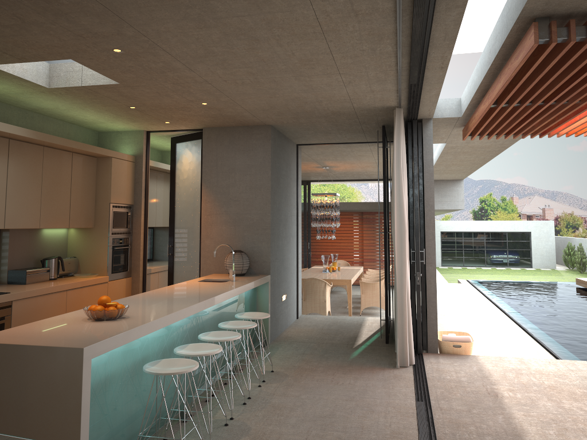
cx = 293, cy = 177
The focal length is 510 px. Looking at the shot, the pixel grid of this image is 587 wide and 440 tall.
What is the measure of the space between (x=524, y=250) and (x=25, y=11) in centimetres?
3110

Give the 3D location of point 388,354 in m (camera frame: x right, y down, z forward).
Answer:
(1.16, 2.15, 6.15)

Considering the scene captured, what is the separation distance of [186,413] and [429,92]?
3806mm

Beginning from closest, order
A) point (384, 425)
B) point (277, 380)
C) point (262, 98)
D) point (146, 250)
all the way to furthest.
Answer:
point (384, 425) → point (277, 380) → point (262, 98) → point (146, 250)

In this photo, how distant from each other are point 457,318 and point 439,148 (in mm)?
3456

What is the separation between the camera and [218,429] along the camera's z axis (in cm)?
392

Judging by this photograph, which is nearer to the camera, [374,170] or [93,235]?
[93,235]

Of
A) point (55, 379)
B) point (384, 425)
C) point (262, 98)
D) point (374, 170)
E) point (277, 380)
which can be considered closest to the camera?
point (55, 379)

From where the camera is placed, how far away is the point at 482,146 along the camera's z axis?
903 cm

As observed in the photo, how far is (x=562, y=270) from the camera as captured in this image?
28510 mm

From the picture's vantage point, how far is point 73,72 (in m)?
5.07

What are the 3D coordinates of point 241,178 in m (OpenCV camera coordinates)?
(-0.72, 0.01, 7.03)

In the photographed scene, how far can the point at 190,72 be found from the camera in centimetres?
458

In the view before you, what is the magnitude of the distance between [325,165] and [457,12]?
873cm

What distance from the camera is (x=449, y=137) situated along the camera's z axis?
8.01m

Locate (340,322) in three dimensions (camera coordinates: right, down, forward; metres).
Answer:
(0.76, 2.34, 8.18)

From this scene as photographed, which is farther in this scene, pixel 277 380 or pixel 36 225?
pixel 36 225

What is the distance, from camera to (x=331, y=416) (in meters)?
4.18

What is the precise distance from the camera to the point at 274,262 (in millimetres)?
7072

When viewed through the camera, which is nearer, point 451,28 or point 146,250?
point 451,28

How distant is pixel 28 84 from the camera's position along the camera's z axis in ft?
16.3

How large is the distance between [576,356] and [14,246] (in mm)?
7686

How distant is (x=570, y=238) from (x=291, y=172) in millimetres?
27395
